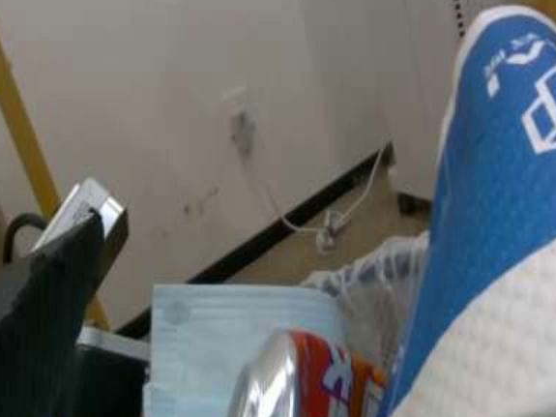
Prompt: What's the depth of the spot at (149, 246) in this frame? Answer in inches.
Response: Maybe 52.0 in.

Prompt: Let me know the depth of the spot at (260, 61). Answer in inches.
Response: 55.4 in or so.

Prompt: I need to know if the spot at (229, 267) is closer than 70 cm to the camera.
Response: no

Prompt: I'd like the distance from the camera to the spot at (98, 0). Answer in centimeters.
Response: I'd say 119.3 cm.

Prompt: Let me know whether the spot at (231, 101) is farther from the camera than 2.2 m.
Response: no

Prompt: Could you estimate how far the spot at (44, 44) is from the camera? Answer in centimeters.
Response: 115.1 cm.

